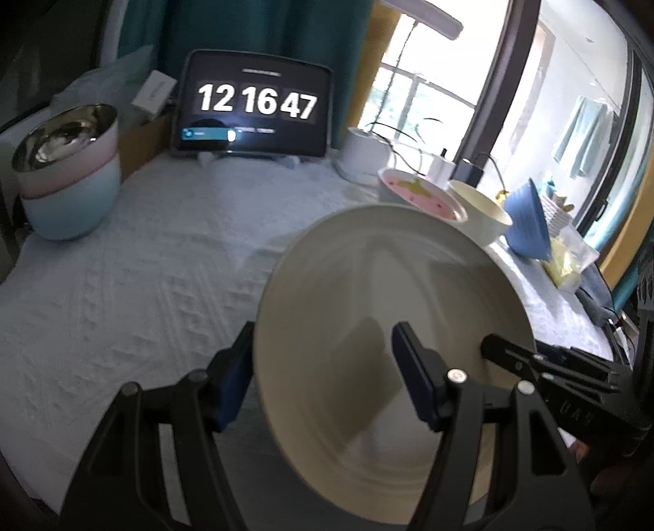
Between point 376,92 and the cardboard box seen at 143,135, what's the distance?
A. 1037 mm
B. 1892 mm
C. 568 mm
B.
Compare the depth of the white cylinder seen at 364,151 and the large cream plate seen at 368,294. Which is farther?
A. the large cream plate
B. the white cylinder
B.
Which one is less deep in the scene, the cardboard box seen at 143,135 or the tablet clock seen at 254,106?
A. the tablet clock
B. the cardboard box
B.
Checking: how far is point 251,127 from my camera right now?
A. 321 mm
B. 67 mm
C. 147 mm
A.
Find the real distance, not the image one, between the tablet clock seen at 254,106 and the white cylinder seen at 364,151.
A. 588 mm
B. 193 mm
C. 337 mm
B.
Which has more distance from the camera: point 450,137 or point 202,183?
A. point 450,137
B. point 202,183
A.
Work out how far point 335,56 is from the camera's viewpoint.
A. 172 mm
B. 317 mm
B.
